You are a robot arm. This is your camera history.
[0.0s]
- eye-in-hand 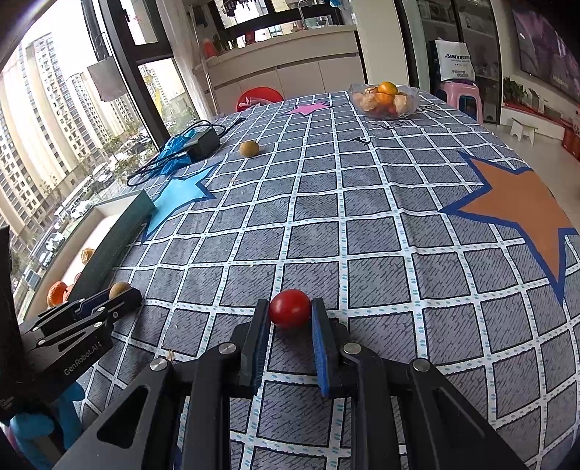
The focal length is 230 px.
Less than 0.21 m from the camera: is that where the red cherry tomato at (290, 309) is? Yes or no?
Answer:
Yes
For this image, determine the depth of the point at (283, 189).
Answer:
Maybe 0.223 m.
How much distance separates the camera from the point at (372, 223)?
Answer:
About 0.163 m from the camera.
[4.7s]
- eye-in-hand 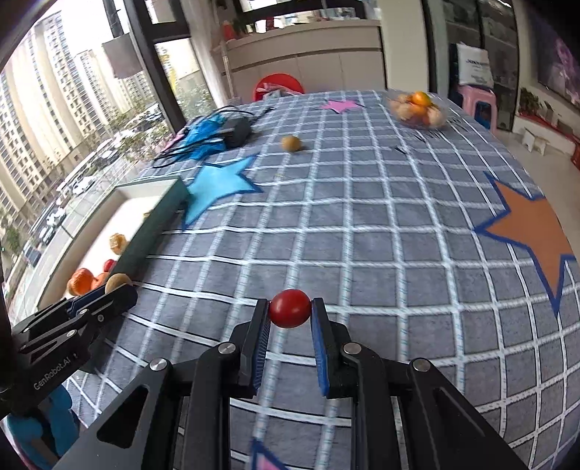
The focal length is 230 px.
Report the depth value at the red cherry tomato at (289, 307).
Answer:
It's about 0.109 m away.
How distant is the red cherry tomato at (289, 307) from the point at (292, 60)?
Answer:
About 1.626 m apart.
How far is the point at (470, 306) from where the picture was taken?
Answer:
Estimated at 0.124 m.
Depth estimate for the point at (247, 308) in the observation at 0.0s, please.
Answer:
The camera is 0.139 m from the point at (247, 308) in the observation at 0.0s.
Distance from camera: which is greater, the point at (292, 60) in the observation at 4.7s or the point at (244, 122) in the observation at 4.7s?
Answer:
It would be the point at (292, 60) in the observation at 4.7s.
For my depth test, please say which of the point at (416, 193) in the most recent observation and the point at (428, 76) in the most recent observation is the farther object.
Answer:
My answer is the point at (428, 76) in the most recent observation.
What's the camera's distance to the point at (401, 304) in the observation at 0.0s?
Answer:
Close to 0.114 m.
